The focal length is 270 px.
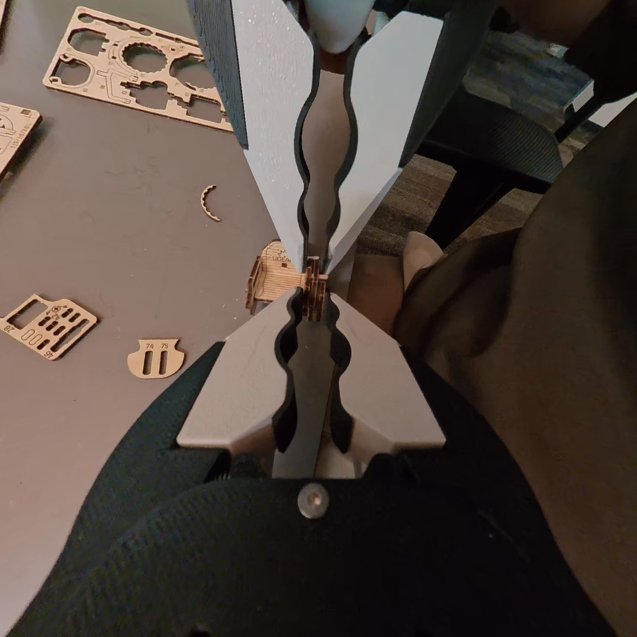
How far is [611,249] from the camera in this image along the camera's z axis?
145 mm

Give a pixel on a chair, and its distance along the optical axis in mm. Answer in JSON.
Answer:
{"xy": [500, 131], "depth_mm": 272}

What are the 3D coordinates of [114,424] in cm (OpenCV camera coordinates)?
(-10.2, 5.3, 13.4)

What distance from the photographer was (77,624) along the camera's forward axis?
37 mm

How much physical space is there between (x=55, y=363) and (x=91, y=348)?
0.053ft

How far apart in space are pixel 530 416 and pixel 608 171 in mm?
151

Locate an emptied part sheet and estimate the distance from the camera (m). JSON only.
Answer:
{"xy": [131, 65], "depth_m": 0.221}

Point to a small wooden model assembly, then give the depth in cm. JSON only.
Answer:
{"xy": [275, 280], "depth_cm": 15.7}

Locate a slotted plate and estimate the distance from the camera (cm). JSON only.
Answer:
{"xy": [51, 324], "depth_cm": 14.1}

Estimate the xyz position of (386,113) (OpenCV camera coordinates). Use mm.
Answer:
(24, -73, 96)

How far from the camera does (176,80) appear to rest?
0.722ft

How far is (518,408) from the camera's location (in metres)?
0.151

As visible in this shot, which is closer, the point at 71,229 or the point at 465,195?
the point at 71,229

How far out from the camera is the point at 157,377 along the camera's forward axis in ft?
0.471

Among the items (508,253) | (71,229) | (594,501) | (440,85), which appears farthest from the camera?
(508,253)

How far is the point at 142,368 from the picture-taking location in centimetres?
14.3

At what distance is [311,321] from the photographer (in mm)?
180

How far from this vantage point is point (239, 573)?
0.137 feet

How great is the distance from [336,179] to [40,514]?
19.5 cm

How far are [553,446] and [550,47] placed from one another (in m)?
3.906

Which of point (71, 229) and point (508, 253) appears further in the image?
point (508, 253)
